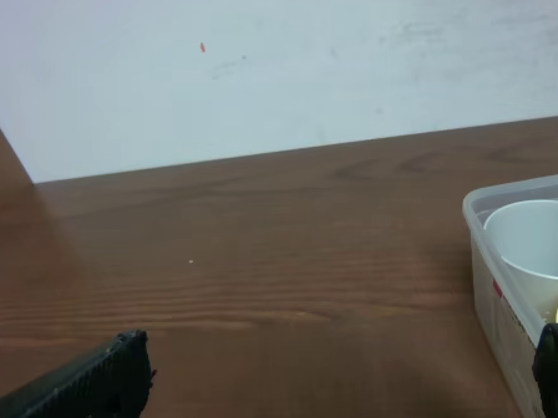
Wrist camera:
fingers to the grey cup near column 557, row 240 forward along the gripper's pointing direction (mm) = 160
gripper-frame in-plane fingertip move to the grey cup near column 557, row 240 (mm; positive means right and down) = (+148, +68)
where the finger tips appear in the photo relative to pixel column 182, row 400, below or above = above
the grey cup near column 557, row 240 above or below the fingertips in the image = above
